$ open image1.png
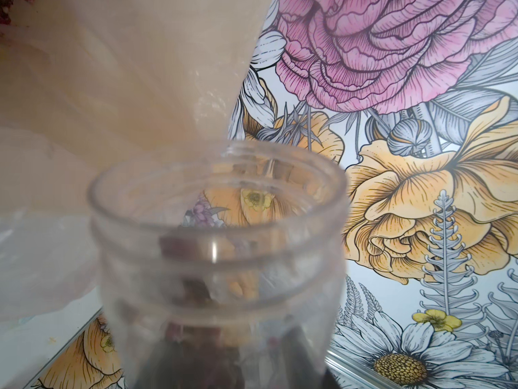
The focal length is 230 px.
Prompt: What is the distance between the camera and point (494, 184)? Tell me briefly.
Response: Roughly 36 cm from the viewpoint.

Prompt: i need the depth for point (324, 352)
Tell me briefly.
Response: I'd say 55 cm.

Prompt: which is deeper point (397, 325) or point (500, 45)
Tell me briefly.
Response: Point (397, 325) is more distant.

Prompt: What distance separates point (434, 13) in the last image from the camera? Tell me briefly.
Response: 30 cm or so.

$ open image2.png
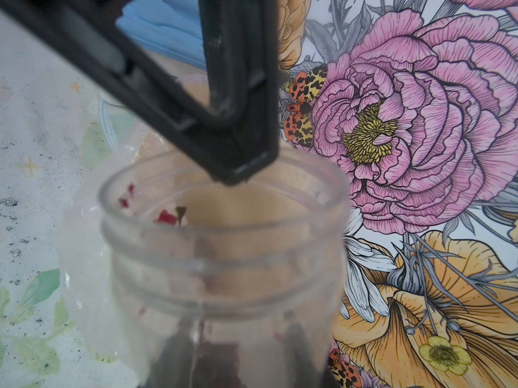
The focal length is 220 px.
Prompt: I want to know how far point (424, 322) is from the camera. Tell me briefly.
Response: About 41 cm.

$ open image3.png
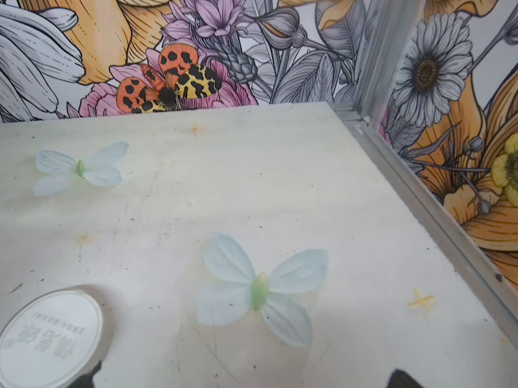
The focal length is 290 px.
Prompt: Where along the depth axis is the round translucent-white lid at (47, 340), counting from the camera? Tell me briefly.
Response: Approximately 17 cm.

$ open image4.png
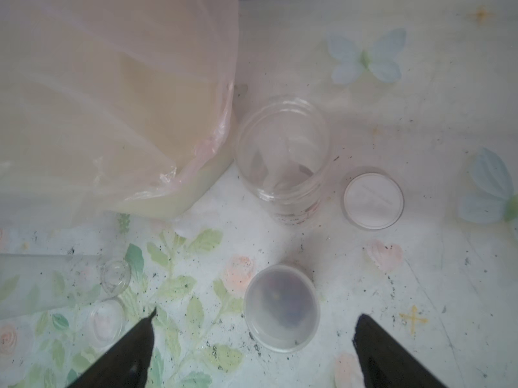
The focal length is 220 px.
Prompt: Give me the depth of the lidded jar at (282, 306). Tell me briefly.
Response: I'd say 15 cm.

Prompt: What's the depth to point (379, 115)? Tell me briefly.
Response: Roughly 30 cm from the viewpoint.

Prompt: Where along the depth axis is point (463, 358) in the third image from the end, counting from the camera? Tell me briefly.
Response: About 38 cm from the camera.

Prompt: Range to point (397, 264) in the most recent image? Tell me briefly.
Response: I'd say 25 cm.

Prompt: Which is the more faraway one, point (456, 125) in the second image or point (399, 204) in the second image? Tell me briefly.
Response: The farther one is point (399, 204) in the second image.

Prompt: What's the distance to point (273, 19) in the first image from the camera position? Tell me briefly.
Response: Point (273, 19) in the first image sits about 35 cm away.

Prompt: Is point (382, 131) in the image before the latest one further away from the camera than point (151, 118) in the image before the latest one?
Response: yes

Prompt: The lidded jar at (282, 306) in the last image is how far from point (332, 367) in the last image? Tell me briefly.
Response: My estimate is 15 cm.

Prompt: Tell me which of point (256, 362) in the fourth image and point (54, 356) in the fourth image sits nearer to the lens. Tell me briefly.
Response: Point (256, 362) in the fourth image is closest.

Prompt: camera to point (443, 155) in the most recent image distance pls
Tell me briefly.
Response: I'd estimate 27 cm.

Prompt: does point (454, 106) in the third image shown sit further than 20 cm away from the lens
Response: yes

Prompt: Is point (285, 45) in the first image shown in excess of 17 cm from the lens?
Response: yes

